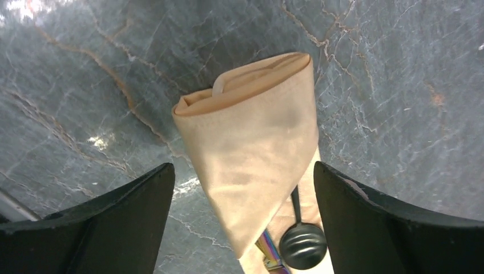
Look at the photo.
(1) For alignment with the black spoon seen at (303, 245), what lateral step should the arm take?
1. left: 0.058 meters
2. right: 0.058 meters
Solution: 2. right: 0.058 meters
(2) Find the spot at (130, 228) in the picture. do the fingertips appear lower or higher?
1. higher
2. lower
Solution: 1. higher
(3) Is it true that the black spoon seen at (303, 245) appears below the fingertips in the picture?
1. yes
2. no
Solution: 1. yes
